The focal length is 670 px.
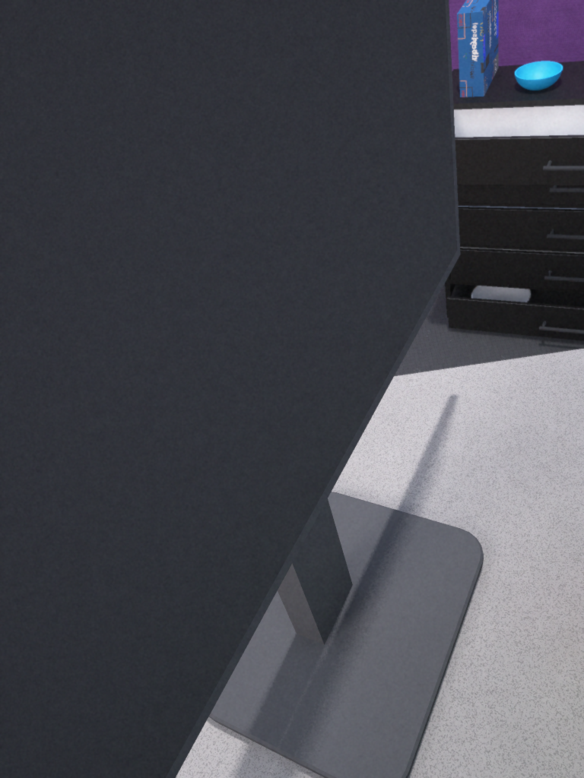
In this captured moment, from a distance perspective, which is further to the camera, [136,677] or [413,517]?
[413,517]

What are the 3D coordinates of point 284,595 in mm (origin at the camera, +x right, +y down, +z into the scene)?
(-6, 150, 490)

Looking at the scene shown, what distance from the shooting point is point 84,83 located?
0.212m

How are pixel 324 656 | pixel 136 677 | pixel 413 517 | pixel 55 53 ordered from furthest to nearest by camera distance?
1. pixel 413 517
2. pixel 324 656
3. pixel 136 677
4. pixel 55 53

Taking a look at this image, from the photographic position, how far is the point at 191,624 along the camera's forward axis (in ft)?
1.079

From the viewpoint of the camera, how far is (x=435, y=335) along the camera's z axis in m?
2.150

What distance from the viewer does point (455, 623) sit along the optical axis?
0.515 m

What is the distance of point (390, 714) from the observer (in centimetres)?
47.8

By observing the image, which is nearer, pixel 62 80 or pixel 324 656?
pixel 62 80

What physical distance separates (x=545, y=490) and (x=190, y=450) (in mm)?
402

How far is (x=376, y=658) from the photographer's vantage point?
1.670ft

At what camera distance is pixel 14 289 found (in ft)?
0.668

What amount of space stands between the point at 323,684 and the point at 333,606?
5.6cm

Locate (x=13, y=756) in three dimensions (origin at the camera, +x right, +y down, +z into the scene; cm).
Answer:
(-10.0, 13.1, 24.1)

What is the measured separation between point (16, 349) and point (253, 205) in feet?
0.456

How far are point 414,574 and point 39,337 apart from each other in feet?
1.370

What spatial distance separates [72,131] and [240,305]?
119 mm

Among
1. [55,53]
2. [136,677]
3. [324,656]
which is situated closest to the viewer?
[55,53]

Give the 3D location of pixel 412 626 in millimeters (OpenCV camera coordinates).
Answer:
(93, 184, 521)

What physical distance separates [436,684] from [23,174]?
1.442 ft

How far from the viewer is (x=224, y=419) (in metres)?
0.320

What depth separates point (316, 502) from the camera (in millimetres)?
434
